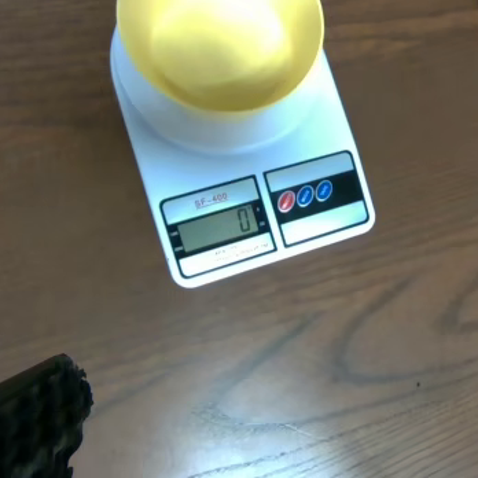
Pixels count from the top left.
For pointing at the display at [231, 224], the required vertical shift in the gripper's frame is down.
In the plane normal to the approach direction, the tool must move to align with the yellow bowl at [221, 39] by 0.052 m to the left and 0.056 m up.
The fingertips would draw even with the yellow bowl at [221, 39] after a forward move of 0.254 m.
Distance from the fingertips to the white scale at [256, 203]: 0.226 m.
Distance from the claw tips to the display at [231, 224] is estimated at 0.222 m.
